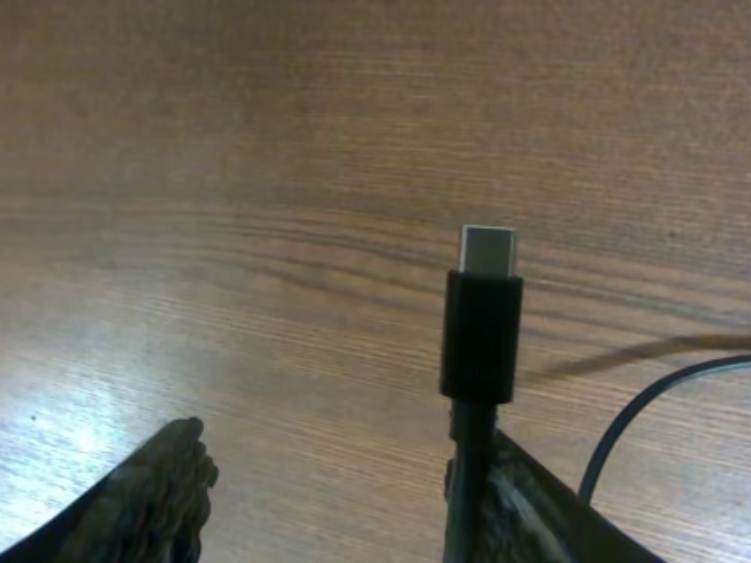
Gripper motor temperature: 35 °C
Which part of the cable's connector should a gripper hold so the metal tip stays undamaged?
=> The black plug housing
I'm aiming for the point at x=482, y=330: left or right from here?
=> right
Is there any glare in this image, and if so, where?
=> Yes, a bright patch of light reflects off the surface at the lower left.
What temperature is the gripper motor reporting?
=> 35 °C
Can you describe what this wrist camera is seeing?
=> A black cable with a metal-tipped plug points up above a brown wood-grain surface. Two dark, rough-textured gripper fingers reach in from the bottom edge, and a thin dark cord curves along the right side.
